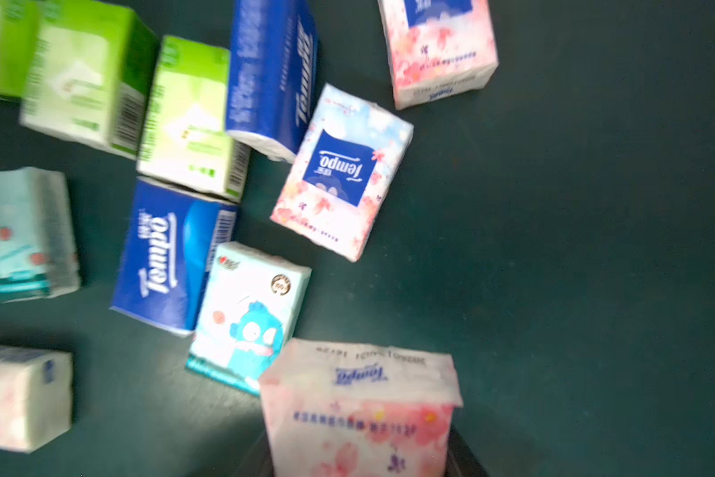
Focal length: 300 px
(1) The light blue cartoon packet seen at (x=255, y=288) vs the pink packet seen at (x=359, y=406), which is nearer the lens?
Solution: The pink packet
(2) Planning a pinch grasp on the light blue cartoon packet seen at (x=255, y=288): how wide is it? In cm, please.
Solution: 5.6 centimeters
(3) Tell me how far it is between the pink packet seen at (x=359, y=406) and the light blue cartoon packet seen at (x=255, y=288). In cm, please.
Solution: 11.8 centimeters
